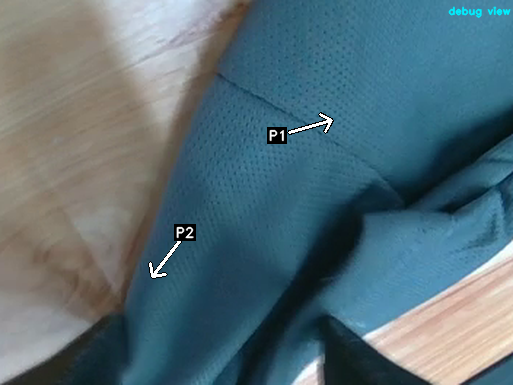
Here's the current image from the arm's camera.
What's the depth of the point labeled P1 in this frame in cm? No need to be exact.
~13 centimetres

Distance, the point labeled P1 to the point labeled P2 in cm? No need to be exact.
~5 centimetres

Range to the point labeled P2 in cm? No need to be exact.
~13 centimetres

